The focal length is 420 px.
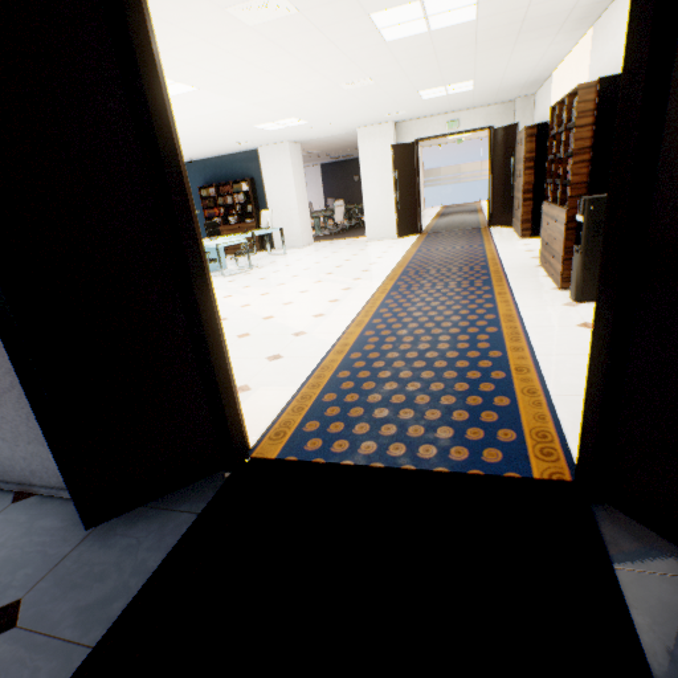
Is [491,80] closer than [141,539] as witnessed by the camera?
No

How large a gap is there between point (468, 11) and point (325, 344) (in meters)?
3.68

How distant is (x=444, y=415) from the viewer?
9.48ft

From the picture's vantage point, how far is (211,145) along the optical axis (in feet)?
36.5

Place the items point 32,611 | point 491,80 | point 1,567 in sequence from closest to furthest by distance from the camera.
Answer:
point 32,611, point 1,567, point 491,80

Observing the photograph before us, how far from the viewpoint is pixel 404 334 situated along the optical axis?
457 cm

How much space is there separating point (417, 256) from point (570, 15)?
4549 mm

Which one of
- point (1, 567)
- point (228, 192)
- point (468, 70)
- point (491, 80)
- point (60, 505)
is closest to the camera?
point (1, 567)

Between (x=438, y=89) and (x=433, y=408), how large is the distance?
7.57 metres

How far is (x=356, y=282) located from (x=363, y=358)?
3609mm

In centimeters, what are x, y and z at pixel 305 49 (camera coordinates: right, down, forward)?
(-38, -322, 500)

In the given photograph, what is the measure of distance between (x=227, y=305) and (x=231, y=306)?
0.55ft

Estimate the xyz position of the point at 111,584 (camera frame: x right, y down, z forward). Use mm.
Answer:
(-1032, 1121, 1812)

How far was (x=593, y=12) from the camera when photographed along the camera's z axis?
5.30 meters

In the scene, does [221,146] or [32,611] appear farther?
[221,146]

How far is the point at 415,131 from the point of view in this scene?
12.1 metres

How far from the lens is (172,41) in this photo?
4.18 metres

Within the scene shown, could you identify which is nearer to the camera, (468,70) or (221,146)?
(468,70)

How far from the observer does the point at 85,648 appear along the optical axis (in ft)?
5.03

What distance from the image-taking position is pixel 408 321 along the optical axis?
5.00 meters

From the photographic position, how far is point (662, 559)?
1668 mm

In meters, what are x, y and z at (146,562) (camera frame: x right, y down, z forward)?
(-0.92, 1.07, 1.92)

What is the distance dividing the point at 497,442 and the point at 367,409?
0.93 metres
